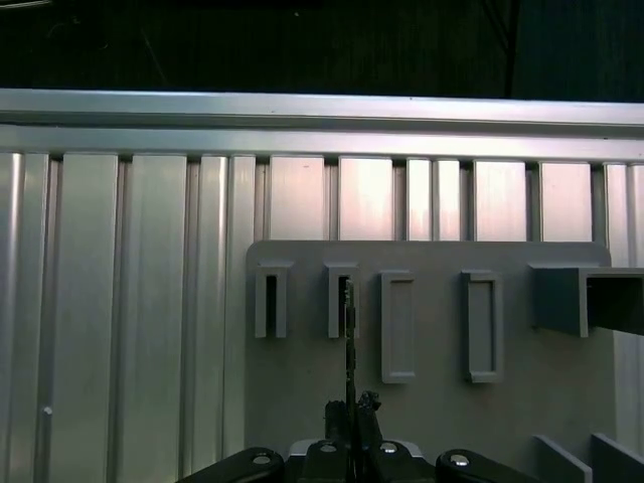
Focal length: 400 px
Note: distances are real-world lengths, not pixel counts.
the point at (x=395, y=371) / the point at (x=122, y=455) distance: 15.9 cm.
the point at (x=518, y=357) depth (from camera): 22.1 cm.
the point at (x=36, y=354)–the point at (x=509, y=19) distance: 110.4 cm.
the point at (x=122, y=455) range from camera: 22.0 cm.
